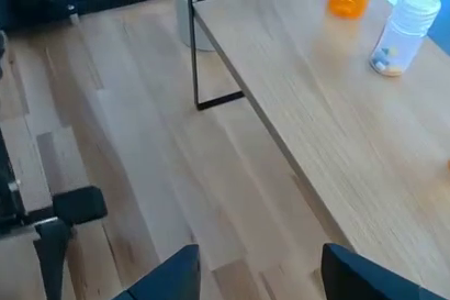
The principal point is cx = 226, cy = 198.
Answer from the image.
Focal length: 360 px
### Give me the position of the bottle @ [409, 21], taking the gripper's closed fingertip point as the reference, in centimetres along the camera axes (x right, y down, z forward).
(13.0, -15.8, 16.9)

